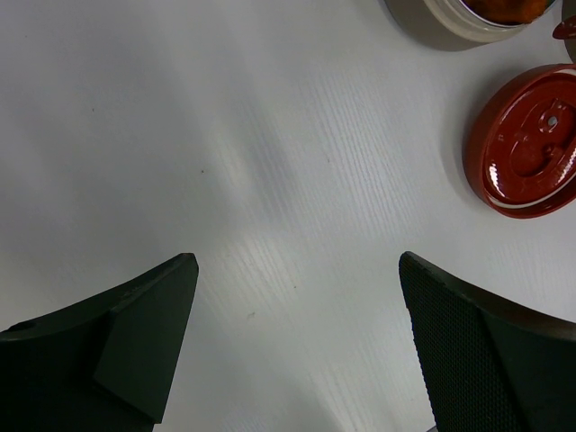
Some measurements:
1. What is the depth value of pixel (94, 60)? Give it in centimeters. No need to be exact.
20 cm
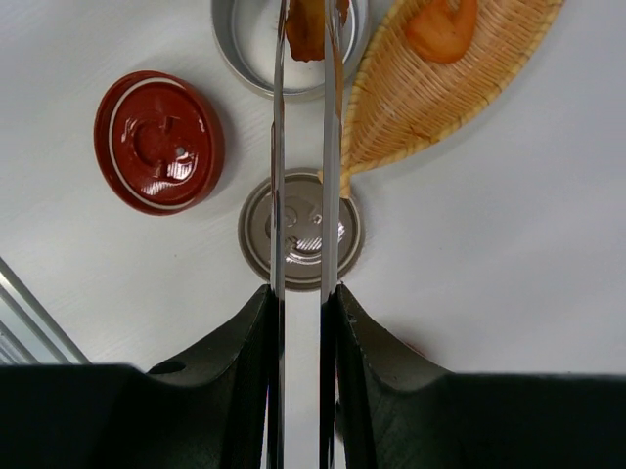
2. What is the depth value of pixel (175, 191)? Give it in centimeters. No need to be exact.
33 cm
